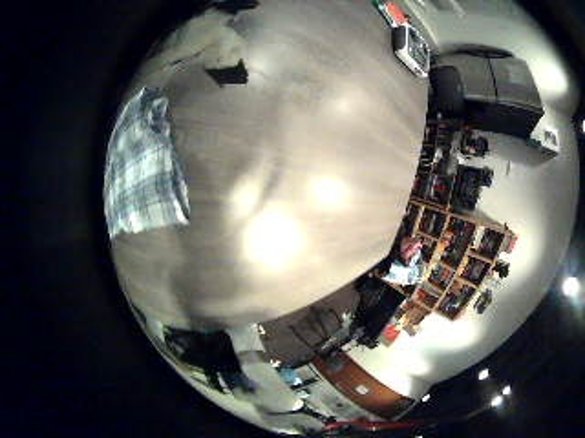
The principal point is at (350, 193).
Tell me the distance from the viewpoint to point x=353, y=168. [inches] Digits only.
11.2
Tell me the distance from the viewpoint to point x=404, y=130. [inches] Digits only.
14.9
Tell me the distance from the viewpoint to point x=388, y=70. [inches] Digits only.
10.8
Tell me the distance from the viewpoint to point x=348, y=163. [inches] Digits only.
10.6
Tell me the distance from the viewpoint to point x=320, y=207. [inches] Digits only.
9.9
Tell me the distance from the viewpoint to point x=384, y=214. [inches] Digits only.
16.2
